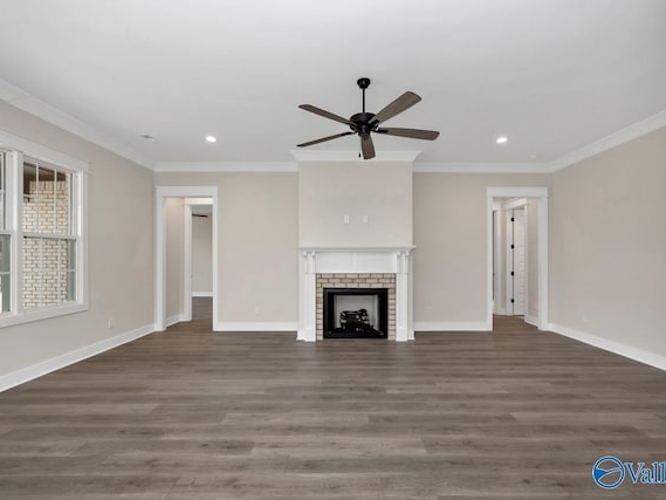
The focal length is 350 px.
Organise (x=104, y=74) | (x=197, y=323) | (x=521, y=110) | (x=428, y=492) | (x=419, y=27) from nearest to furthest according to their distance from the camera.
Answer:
(x=428, y=492), (x=419, y=27), (x=104, y=74), (x=521, y=110), (x=197, y=323)

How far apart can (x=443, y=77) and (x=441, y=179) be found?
9.63ft

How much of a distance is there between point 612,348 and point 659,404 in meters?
1.79

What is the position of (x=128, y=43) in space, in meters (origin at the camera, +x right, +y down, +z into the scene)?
(-1.47, -1.48, 2.51)

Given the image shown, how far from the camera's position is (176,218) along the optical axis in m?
6.55

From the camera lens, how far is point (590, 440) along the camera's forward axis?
89.1 inches

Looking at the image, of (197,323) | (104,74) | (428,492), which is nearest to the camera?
(428,492)

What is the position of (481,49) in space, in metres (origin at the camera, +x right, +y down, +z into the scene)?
(1.10, -1.47, 2.52)

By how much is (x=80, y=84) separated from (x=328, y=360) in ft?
12.1

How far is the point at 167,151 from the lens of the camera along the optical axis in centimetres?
511

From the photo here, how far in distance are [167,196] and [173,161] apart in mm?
583

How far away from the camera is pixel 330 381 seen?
11.1 feet

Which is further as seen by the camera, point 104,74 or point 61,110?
point 61,110

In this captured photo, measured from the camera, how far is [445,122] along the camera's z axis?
3907 millimetres

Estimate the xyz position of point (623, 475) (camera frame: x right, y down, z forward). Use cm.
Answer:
(164, 128, 192)

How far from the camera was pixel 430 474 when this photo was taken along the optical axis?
194cm

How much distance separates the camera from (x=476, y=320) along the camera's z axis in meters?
5.63

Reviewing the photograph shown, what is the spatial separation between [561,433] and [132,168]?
5.89 meters

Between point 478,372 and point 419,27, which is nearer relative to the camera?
point 419,27

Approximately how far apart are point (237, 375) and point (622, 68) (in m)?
4.41

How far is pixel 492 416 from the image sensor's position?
262 cm

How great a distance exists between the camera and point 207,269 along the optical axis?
1102 cm

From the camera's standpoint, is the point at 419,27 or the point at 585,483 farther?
the point at 419,27
